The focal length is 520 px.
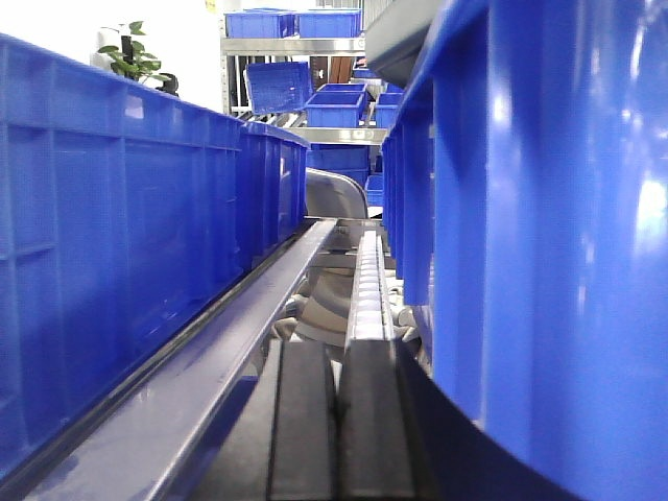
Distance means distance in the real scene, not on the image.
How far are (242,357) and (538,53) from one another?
264mm

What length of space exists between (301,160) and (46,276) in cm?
64.4

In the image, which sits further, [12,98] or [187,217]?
[187,217]

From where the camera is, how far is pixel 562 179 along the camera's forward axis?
0.124 meters

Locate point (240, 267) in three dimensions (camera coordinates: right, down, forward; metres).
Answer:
(-0.098, 0.036, 0.541)

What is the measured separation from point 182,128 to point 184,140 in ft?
0.035

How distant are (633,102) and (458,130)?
0.107m

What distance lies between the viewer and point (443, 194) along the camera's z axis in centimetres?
21.9

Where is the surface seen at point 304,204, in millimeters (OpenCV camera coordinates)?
(-52, -51, 903)

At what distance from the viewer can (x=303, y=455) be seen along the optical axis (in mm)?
73

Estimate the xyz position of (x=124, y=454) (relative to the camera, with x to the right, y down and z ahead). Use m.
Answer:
(-0.092, 0.097, 0.229)

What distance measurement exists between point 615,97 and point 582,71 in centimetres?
1.0

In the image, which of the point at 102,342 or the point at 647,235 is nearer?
the point at 647,235

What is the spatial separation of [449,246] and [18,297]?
0.585ft

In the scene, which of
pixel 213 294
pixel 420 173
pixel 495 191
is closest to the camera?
pixel 495 191

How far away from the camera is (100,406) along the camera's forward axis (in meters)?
0.268

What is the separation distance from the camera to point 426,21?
204 mm

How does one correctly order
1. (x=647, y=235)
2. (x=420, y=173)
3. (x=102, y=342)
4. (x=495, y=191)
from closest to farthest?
(x=647, y=235)
(x=495, y=191)
(x=102, y=342)
(x=420, y=173)

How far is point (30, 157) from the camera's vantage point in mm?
213

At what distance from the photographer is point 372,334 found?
0.417 meters

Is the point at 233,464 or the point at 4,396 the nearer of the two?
the point at 233,464

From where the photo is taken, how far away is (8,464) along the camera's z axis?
8.29 inches

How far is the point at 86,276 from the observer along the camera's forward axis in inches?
10.12
